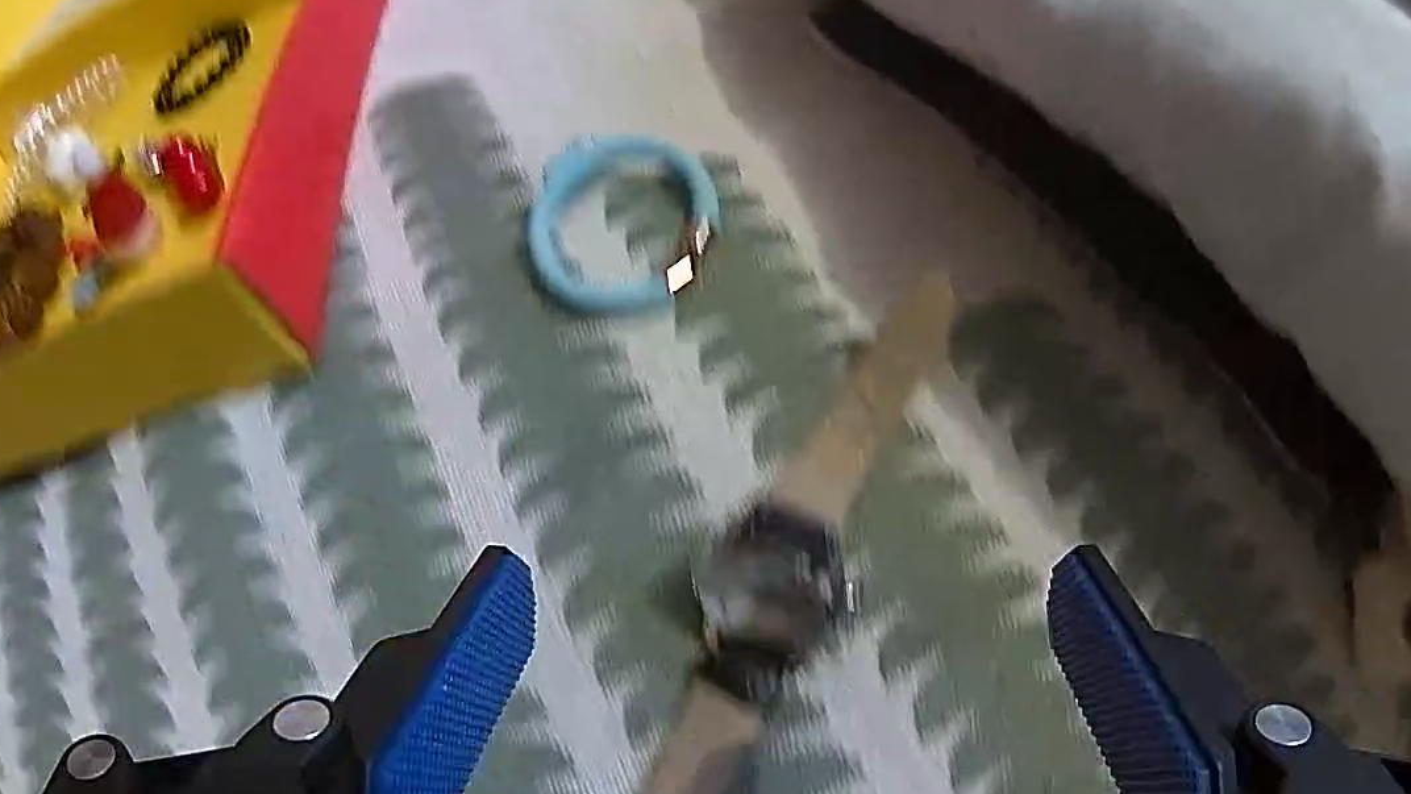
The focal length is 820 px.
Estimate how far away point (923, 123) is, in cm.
29.0
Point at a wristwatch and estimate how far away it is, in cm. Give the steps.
Position in the image: (775, 591)
Edge pixels: (718, 541), (841, 620)
Size in pixels = sqrt((841 - 718)^2 + (620 - 541)^2) = 146 px
Real size ≈ 3.3 cm
Depth = focal length * real size / size in pixels = 820 * 3.3 / 146 = 18.5 cm
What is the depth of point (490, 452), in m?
0.219
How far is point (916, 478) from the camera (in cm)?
21.7
